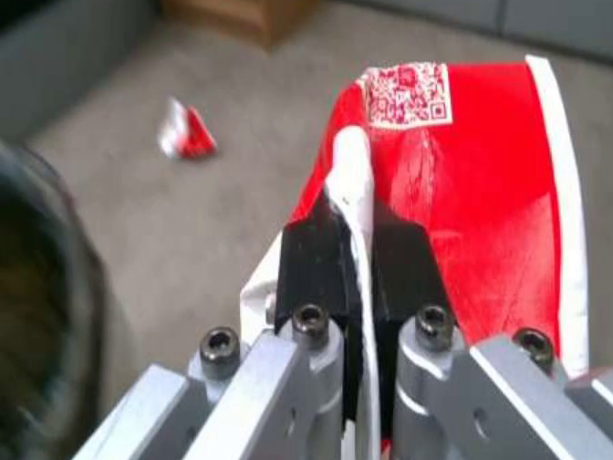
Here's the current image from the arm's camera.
The spot at (x=33, y=55) sits 1066 millimeters from the camera.
The spot at (x=121, y=56) sits 1299 millimeters from the camera.
The spot at (x=219, y=183) sits 1013 millimeters from the camera.
The spot at (x=124, y=3) sits 1266 millimeters from the camera.
The spot at (x=84, y=36) sits 1172 millimeters from the camera.
